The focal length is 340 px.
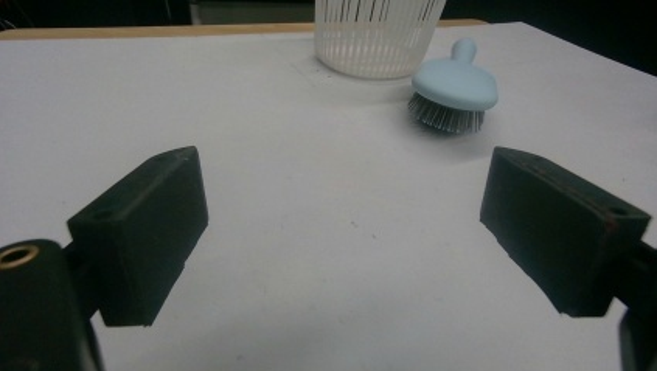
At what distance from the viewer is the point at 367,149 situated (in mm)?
264

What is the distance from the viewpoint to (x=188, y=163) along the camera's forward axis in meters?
0.086

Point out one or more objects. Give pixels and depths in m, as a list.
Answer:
- basket (379,34): 0.328 m
- hairbrush (452,87): 0.267 m

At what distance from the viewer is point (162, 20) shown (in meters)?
1.453

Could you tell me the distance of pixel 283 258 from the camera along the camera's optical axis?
176 mm

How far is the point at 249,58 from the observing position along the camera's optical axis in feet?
1.207

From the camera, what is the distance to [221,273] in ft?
0.536

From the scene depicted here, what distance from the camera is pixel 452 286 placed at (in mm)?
177

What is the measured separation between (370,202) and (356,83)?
0.181 m

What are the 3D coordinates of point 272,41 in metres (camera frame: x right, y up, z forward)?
(-0.069, 0.179, 0.417)

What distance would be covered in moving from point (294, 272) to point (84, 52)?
1.043ft

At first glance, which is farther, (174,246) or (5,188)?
(5,188)

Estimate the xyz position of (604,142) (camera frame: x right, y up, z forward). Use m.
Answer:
(0.276, 0.043, 0.335)

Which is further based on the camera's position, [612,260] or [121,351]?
[121,351]

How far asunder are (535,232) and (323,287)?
10.9cm

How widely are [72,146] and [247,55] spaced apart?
21.0 cm

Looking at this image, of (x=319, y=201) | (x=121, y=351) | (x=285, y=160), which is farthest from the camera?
(x=285, y=160)

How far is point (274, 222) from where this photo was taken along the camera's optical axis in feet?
0.634
